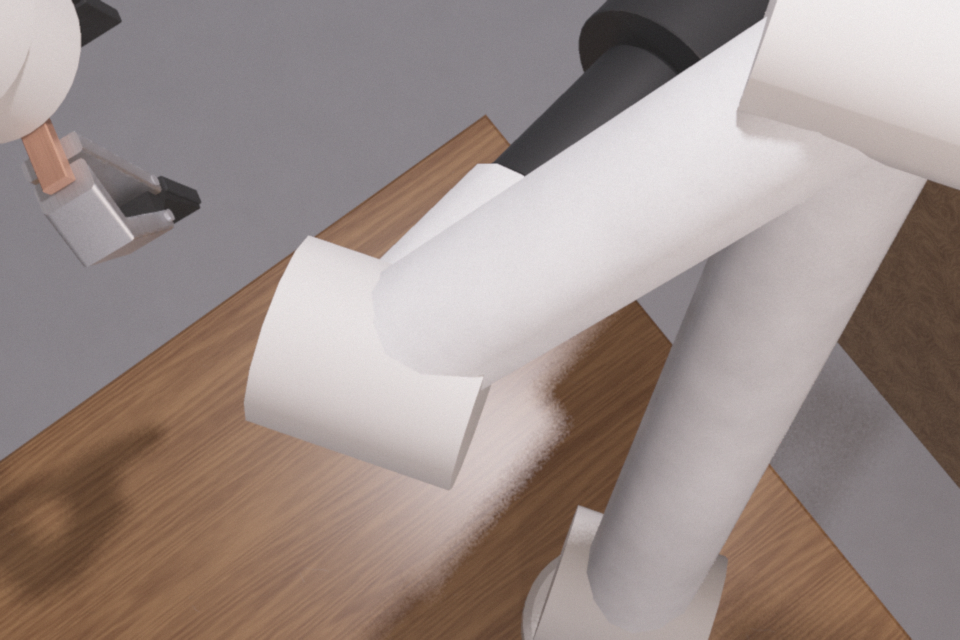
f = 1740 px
### depth of point (259, 189)
Tell me briefly.
Approximately 175.9 cm.

### How far would I have to move to get from point (831, 372) to point (806, 151) in a straight line? Tell me briefly.
About 131.0 cm, straight-line.

### Please compare point (797, 44) and point (316, 390) and say which is nearer to the camera. Answer in a sentence.
Point (797, 44) sits closer.

### Estimate the distance that separates point (797, 44) and point (95, 592). Tell me briefly.
Best guess: 58.7 cm.

### does point (95, 592) sit further than 60 cm away from the lens
Write 1 for yes and 0 for no.
1

### How far is point (654, 424) from where the picture was taken? Tell me briefly.
Close to 60.0 cm.

### I want to know how far point (806, 151) is from the camera. Tell me briefly.
About 44.0 cm from the camera.

